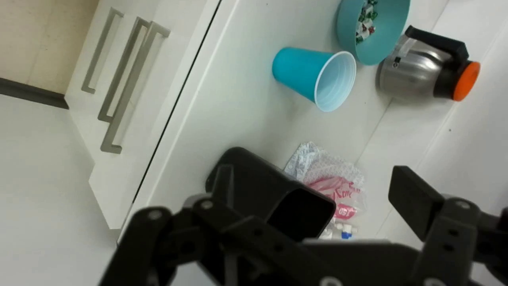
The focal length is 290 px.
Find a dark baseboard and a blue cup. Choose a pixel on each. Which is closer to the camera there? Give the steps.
Dark baseboard: pixel (20, 90), depth ≈ 108.7 cm
Blue cup: pixel (316, 72), depth ≈ 43.2 cm
Depths: 43.2 < 108.7
Answer: blue cup
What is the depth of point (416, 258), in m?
0.08
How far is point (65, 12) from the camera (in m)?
1.11
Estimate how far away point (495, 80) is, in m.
0.73
